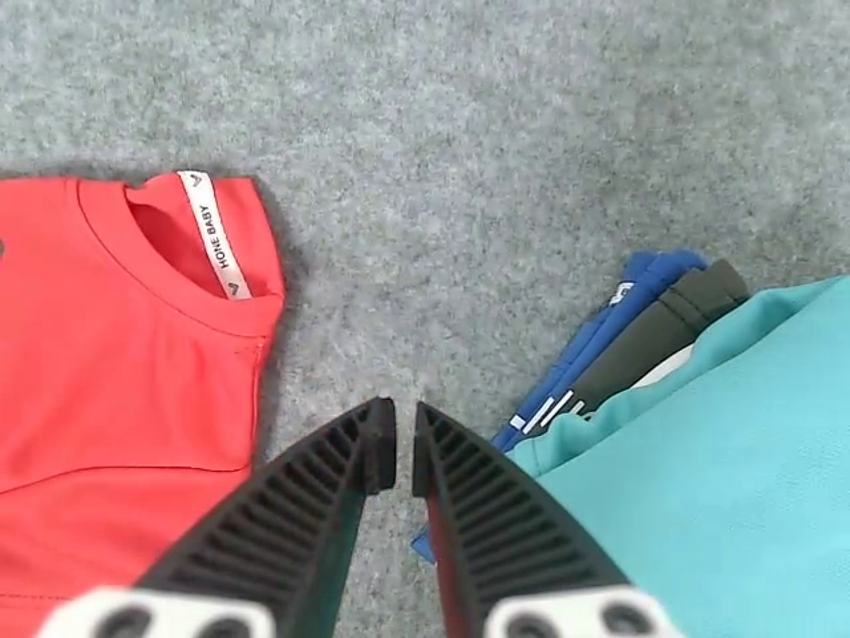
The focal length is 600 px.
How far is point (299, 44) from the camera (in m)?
0.248
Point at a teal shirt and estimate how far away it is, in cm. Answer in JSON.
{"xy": [707, 475], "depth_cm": 19.2}
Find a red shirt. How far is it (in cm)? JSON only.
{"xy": [142, 293], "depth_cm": 23.5}
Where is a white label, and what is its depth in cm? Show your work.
Position in the image: (195, 182)
Opposite edges: (193, 172), (237, 297)
Size in the image = √((237 − 193)² + (297 − 172)²) = 133 px
Real size ≈ 5.2 cm
Distance = focal length × real size / size in the image = 600 × 5.2 / 133 = 23.5 cm
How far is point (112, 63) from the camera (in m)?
0.243
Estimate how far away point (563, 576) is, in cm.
8.4
